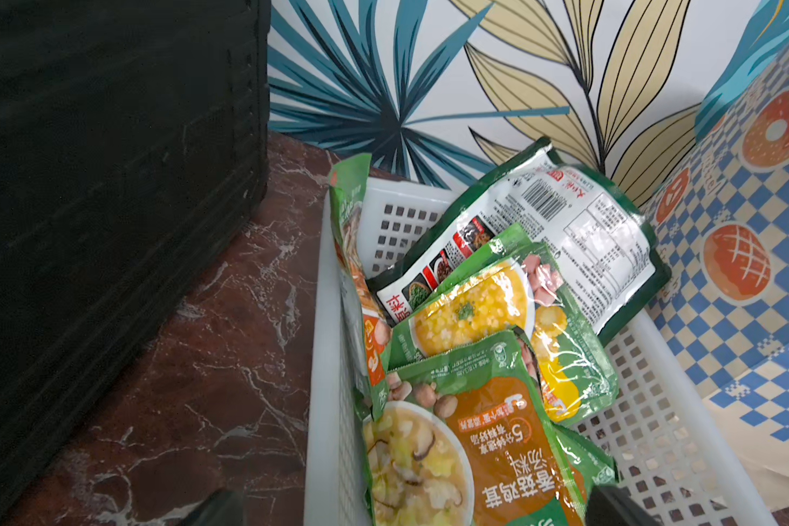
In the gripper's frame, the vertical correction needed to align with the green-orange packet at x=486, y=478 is 10.8cm down.
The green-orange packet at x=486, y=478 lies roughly 14.8cm from the fingertips.
